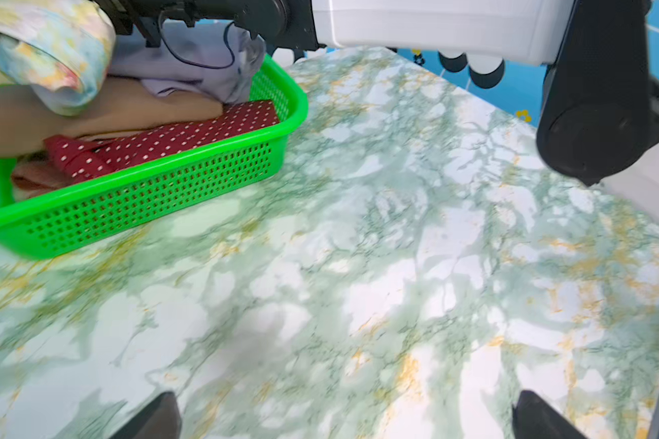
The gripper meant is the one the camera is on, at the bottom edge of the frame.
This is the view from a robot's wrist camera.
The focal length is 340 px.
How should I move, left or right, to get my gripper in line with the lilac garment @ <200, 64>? Hmm, left.
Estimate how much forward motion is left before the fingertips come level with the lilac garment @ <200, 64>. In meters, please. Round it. 0.38 meters along the approach axis.
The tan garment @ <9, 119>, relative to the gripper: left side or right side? The answer is left.
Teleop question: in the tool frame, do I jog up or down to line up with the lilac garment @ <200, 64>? You'd move up.
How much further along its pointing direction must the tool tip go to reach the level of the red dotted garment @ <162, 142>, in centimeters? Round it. 31 centimeters forward.
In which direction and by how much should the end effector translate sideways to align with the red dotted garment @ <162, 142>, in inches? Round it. Around 8 inches left.
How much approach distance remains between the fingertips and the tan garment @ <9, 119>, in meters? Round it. Roughly 0.27 meters ahead of the tips.
